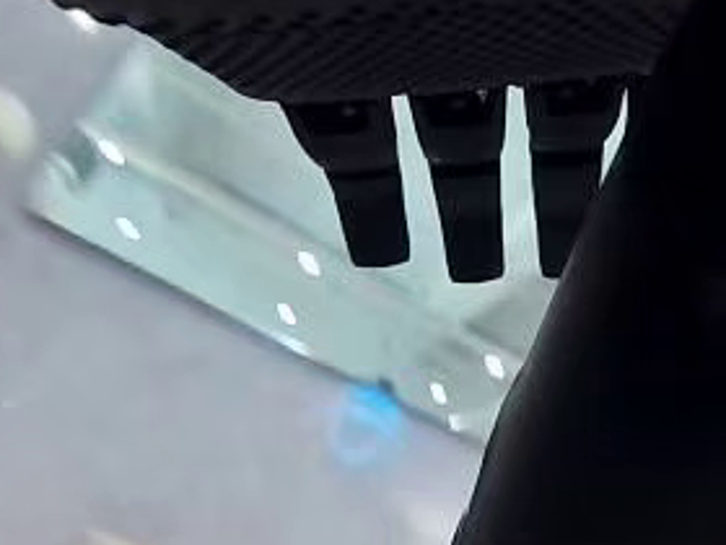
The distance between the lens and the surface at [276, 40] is 2.7 in.
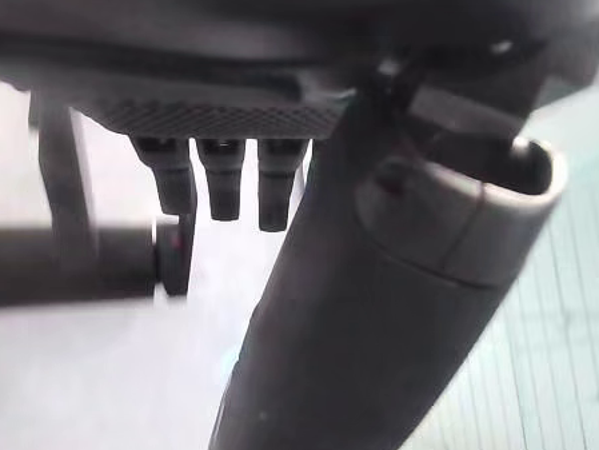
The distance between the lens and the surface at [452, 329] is 2.5 in.
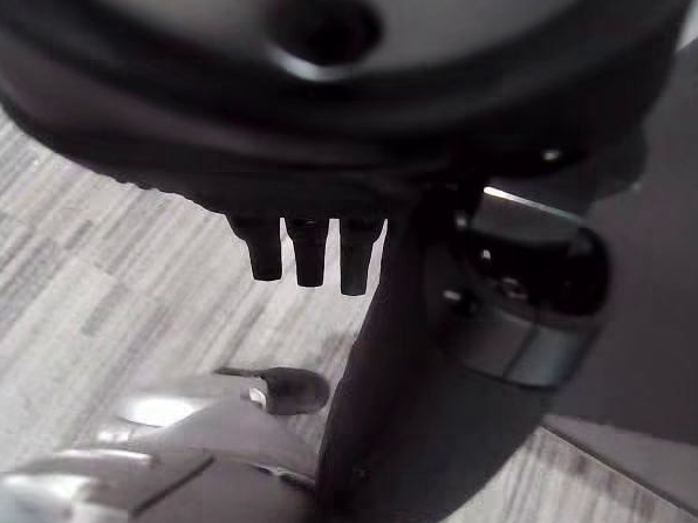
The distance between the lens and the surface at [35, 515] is 3.2 in.
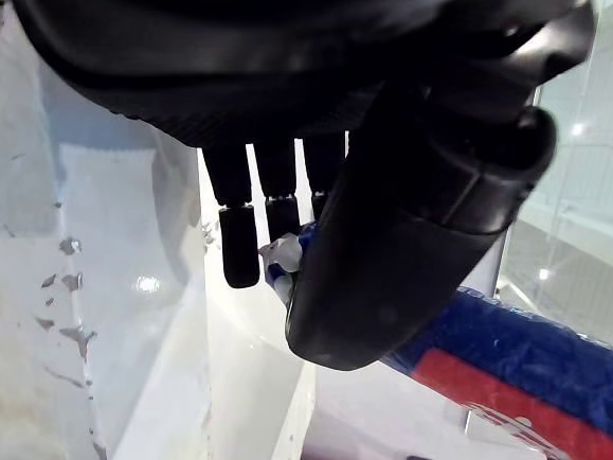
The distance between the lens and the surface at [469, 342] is 3.3 in.
